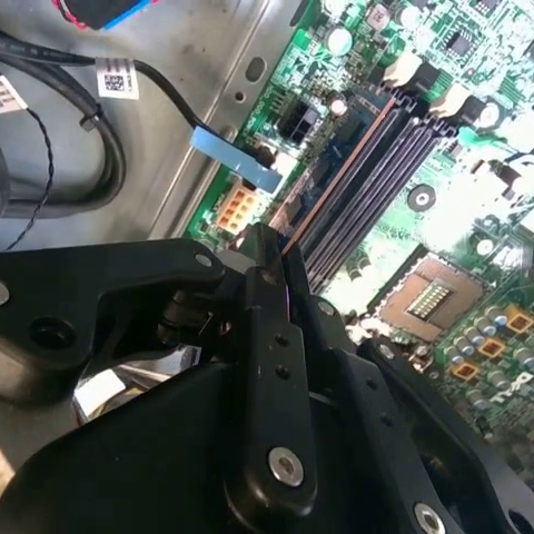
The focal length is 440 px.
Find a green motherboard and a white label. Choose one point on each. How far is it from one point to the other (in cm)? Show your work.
Green motherboard: at (482, 269), depth ≈ 20.3 cm
White label: at (116, 72), depth ≈ 14.9 cm
Gap in the image plane ≈ 16.7 cm
Depth gap = 20.3 - 14.9 = 5.4 cm
Straight-line distance = √(gap in the image plane² + depth gap²) = √(16.7² + 5.4²) = 17.6 cm
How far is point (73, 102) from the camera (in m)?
0.163
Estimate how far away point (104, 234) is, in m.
0.207
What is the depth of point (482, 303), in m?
0.212
